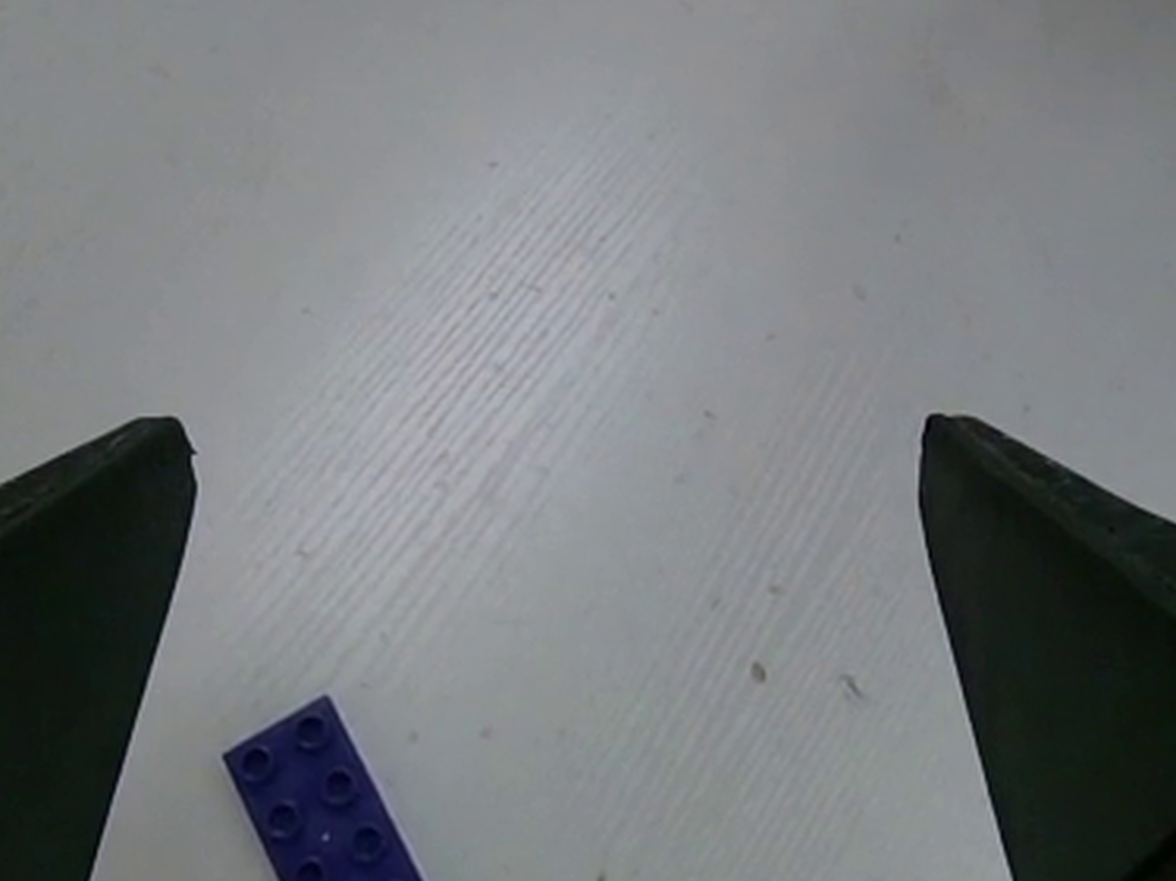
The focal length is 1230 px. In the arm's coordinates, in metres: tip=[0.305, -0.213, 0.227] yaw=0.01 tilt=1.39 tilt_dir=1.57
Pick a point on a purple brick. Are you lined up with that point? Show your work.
Purple brick: pixel (330, 832)
Where the gripper would land, going straight down: (544, 745)
Gap right in the image ≈ -0.056 m
Gap up in the image ≈ -0.023 m
Image right, in the arm's axes = (cos(yaw), sin(yaw)) = (cos(0.01), sin(0.01)) = (1.000, 0.010)
Image up, in the arm's axes = (-sin(yaw), cos(yaw)) = (-0.010, 1.000)
Move = gap right × image right + gap up × image up = -0.056 × (1.000, 0.010) + (-0.023) × (-0.010, 1.000) = (-0.056, -0.024) m
New position = tip + move = (0.305, -0.213) + (-0.056, -0.024) = (0.249, -0.237) m
Distance to move = √((-0.056)² + (-0.024)²) = 0.061 m
Lined up (within 0.02 m)? 0.061 ≥ 0.02, so no
